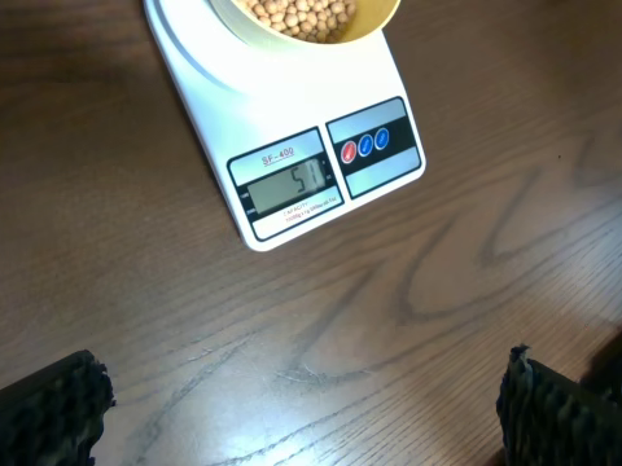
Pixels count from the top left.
Question: In the photo, does the bowl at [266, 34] appear to the left of the hand?
Answer: Yep

Question: To reach the scale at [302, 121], how far do I go left or right, up or down, forward or back?
Answer: 0.004 m to the left, then 0.017 m up, then 0.208 m forward

Question: Measured only along the gripper's pointing direction, how far away from the fingertips is the bowl?
Answer: 0.162 m

